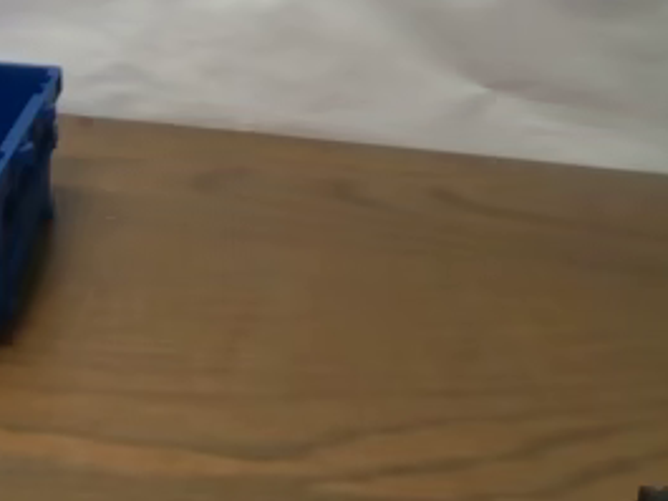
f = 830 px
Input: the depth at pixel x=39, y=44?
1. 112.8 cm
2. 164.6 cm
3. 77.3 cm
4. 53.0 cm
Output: 4
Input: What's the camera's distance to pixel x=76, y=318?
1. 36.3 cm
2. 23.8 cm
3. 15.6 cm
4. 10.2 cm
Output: 1
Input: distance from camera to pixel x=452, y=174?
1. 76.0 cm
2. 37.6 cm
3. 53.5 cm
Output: 3
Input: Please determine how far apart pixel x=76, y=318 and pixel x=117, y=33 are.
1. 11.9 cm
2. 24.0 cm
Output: 2
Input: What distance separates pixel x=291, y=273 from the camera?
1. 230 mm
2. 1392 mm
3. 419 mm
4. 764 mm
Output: 3
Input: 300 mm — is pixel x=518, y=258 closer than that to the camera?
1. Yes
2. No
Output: 2
